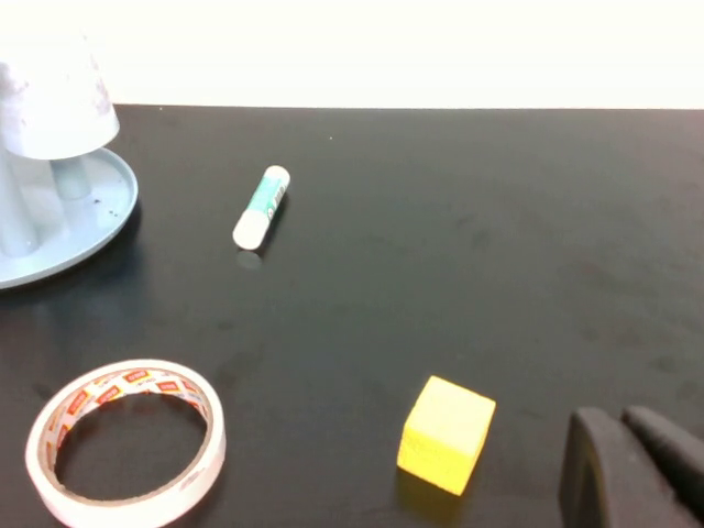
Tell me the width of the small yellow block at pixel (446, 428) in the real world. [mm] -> About 39 millimetres, judging by the image.
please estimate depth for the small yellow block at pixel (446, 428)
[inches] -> I'd say 13 inches.
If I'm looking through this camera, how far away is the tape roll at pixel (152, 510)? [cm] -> Around 32 centimetres.
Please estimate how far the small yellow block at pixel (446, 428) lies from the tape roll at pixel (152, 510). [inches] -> My estimate is 6 inches.
